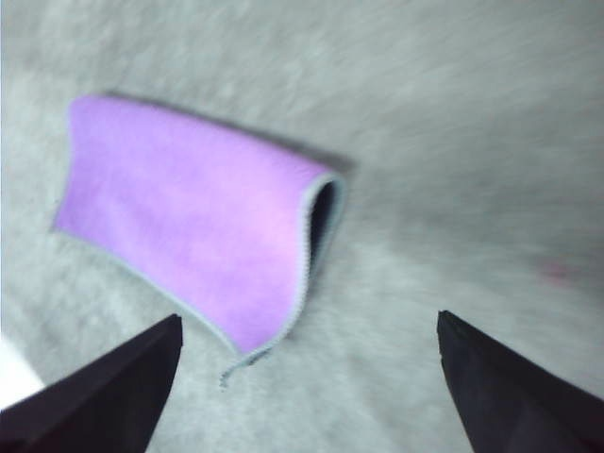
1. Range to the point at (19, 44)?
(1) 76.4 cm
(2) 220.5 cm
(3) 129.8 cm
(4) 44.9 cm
(4)
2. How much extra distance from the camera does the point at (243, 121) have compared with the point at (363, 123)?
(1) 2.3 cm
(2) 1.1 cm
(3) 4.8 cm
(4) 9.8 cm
(3)
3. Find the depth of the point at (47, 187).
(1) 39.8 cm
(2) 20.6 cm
(1)
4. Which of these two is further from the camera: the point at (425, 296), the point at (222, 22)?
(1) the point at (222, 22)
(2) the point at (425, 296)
(1)
